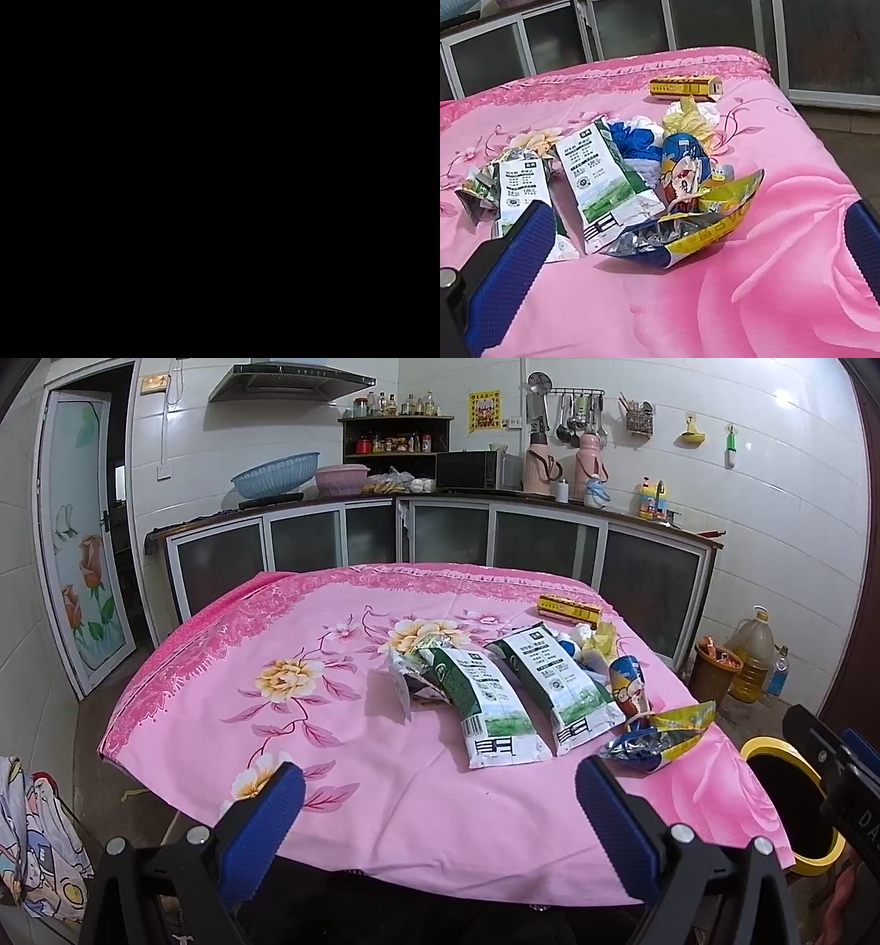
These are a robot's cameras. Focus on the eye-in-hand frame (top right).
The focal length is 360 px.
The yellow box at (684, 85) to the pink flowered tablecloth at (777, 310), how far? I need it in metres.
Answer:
about 0.433 m
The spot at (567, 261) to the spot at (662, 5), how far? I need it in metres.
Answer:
about 1.548 m
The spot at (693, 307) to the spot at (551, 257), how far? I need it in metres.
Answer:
about 0.146 m
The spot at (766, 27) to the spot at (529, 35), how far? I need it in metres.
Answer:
about 1.303 m
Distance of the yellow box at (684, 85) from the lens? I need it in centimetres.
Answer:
about 58.3 cm
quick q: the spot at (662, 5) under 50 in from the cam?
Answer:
no
